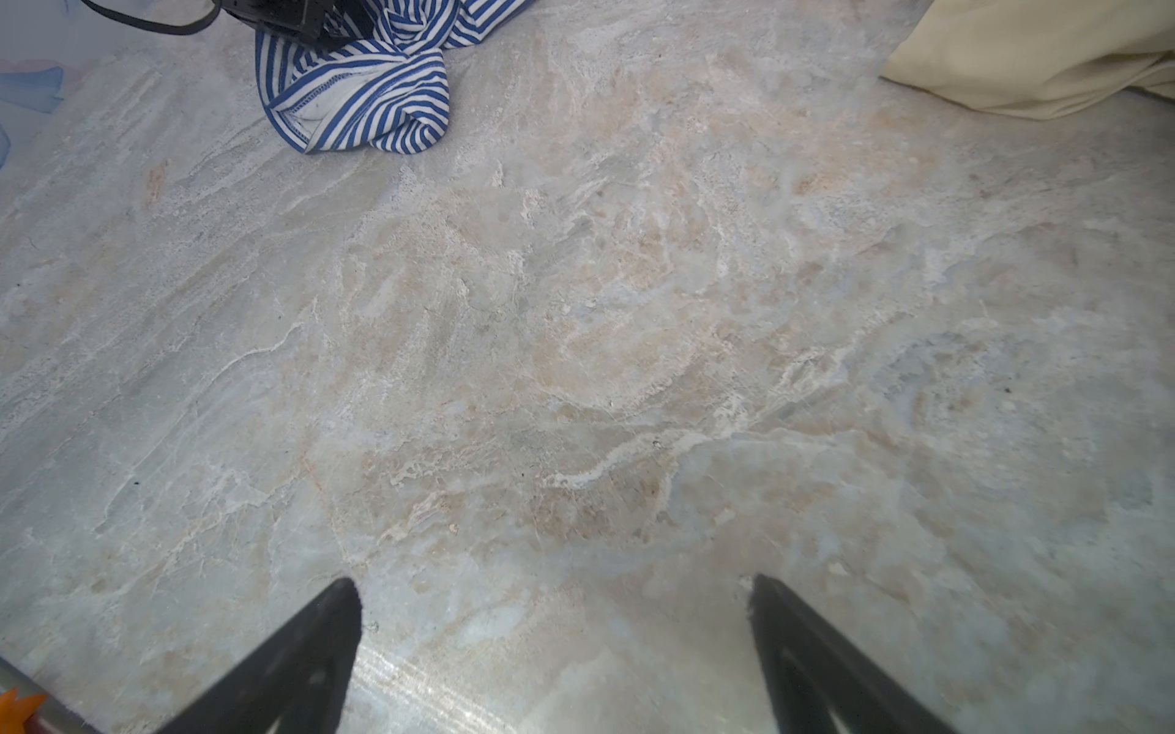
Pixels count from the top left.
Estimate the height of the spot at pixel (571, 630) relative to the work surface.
Approx. 0.0 cm
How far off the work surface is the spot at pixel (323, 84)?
Approx. 3.3 cm
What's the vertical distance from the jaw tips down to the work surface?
Approx. 13.0 cm
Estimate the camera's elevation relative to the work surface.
Approx. 23.5 cm
